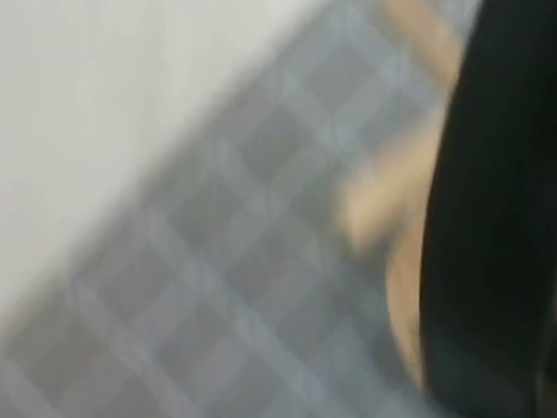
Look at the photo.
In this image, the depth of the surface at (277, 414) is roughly 48.6 centimeters.
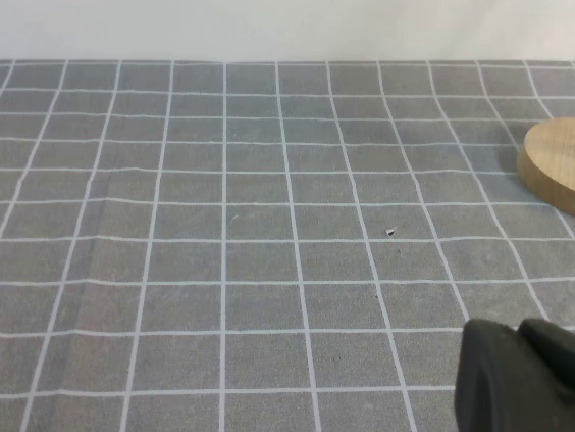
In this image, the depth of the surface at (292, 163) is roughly 53.1 centimeters.
